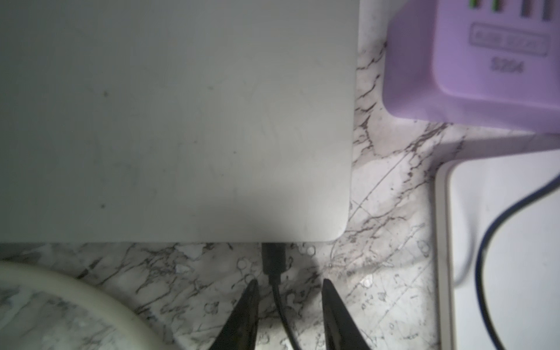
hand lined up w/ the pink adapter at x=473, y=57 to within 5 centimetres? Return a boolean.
False

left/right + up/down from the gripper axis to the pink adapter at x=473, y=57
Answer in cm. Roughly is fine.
It's 7 centimetres right and 9 centimetres up.

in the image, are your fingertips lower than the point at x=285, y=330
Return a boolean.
False.

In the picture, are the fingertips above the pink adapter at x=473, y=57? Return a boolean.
False.

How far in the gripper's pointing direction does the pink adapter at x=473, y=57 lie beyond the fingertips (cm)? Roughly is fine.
It's 2 centimetres.

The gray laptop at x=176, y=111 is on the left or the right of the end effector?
Left, I think.

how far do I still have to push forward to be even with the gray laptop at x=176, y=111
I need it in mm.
17 millimetres in the pointing direction.

